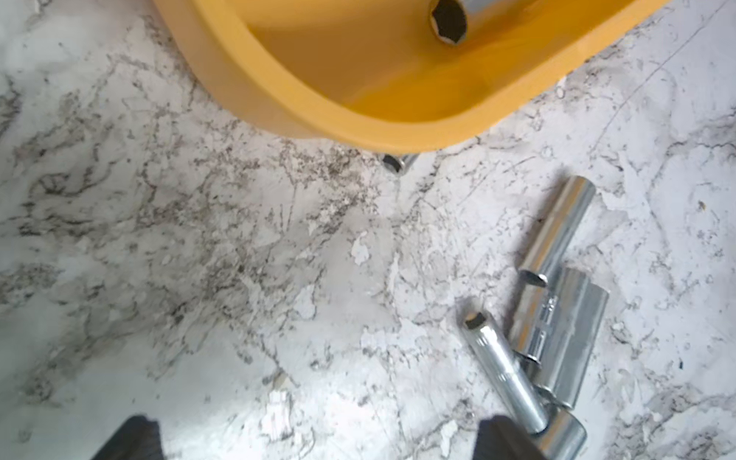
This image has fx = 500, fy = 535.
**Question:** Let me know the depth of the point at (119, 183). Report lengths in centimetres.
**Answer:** I'd estimate 12.7 centimetres.

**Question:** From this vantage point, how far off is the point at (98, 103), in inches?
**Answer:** It's 4.9 inches away.

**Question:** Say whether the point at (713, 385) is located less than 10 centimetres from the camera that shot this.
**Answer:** No

